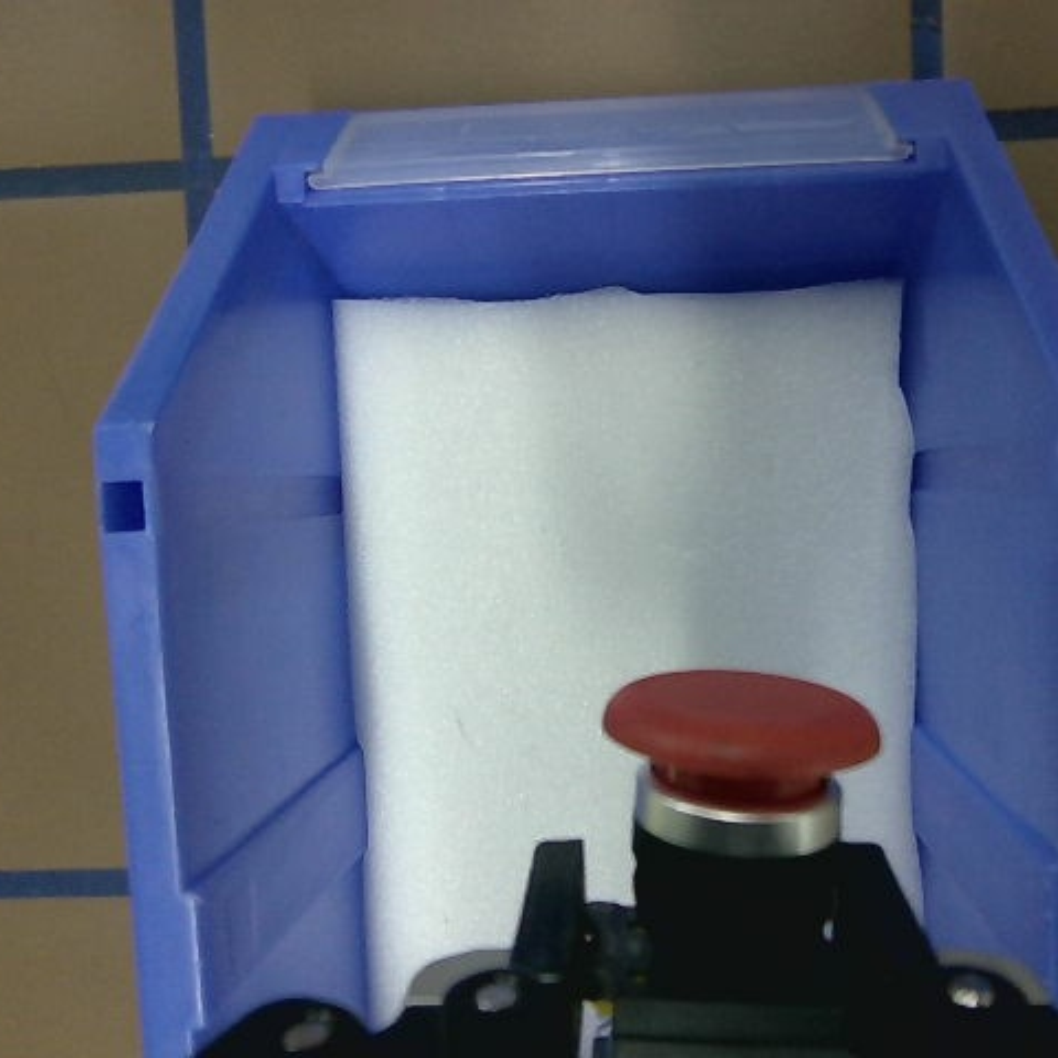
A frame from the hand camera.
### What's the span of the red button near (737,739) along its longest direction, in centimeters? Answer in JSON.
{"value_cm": 3.4}

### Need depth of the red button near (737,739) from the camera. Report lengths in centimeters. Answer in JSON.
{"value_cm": 12.6}

